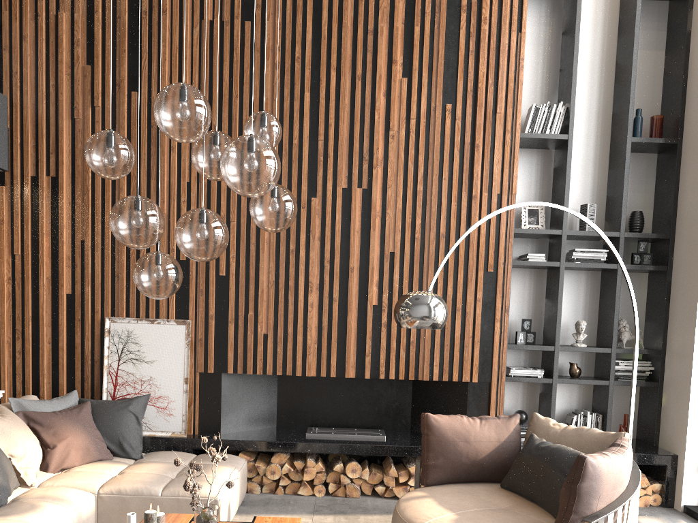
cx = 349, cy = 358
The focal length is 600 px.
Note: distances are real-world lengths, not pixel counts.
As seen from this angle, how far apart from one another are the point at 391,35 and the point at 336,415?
3332 millimetres

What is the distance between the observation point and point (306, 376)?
562 cm

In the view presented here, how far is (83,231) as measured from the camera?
199 inches

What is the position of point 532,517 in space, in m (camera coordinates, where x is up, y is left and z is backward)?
(-0.93, -1.07, -3.50)

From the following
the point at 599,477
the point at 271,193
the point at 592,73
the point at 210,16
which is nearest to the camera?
the point at 271,193

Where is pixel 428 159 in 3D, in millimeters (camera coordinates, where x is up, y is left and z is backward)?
(1684, -670, -5031)

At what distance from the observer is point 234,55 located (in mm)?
4919

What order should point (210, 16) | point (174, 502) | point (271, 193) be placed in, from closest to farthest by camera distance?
point (271, 193) < point (174, 502) < point (210, 16)

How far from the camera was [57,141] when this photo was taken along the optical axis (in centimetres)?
500

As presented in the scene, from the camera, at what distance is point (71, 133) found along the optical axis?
4998 mm

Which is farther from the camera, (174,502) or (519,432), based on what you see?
(519,432)

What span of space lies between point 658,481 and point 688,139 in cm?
295

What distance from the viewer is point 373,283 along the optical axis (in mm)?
5100

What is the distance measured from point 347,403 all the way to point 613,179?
3175 mm

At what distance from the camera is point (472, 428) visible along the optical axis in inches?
164

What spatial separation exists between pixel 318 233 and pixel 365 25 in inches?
68.9

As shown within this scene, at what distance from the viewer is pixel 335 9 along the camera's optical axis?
4.90 metres

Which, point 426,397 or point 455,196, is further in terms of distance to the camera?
point 426,397

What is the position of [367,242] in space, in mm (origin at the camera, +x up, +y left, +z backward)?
(993, -160, -5081)

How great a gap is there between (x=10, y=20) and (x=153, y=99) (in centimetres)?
132

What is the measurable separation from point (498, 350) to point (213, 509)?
3109mm

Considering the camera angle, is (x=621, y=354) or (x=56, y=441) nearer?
(x=56, y=441)

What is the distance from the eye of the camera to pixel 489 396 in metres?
5.21
